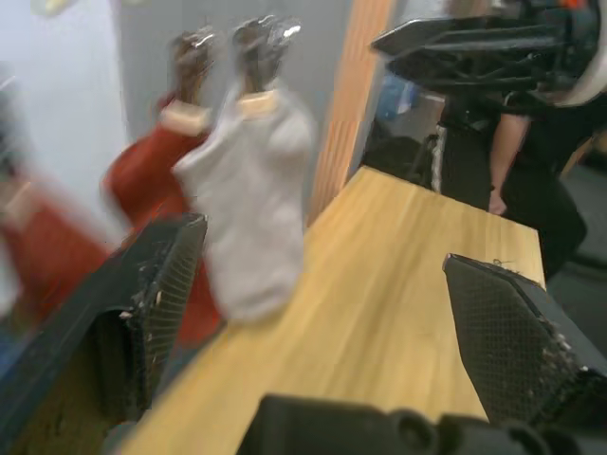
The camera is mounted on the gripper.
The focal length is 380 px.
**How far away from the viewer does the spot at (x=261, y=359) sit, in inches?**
12.6 inches

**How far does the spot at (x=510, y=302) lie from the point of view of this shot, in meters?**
0.076 meters

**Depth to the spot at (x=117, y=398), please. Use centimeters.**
6.6 centimeters

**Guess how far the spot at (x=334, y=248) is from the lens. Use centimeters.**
44.7 centimeters

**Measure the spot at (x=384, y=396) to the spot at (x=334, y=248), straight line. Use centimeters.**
19.0 centimeters

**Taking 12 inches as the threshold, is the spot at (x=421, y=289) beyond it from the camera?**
Yep

